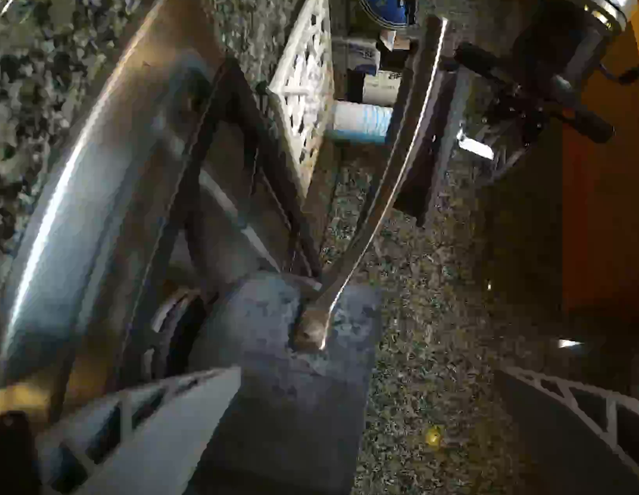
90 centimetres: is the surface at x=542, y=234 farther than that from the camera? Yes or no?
no
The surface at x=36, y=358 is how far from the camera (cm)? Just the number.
13.0
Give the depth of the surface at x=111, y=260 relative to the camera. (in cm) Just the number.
16.1
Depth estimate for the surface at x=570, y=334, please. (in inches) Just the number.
23.9
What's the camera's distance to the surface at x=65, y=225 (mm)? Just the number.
139
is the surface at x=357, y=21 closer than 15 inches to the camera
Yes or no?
no
